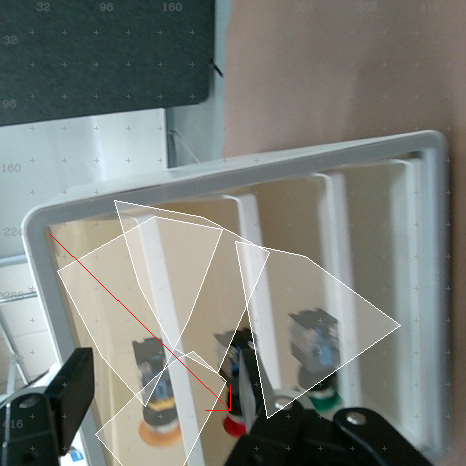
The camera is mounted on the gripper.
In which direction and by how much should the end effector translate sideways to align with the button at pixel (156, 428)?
1.5 cm left
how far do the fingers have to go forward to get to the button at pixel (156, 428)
Approx. 12.1 cm
